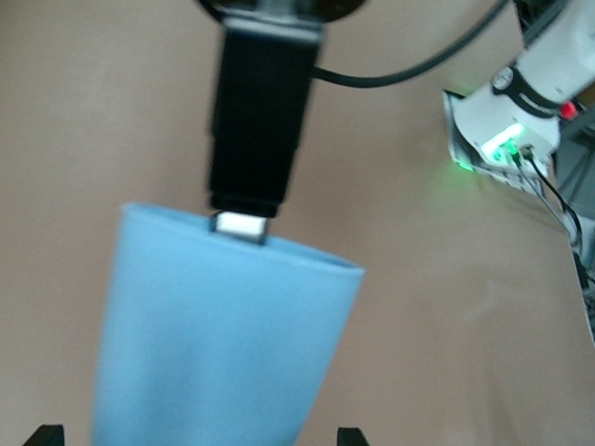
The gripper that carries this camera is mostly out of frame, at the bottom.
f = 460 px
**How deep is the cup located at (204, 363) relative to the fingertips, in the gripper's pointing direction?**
2.0 cm

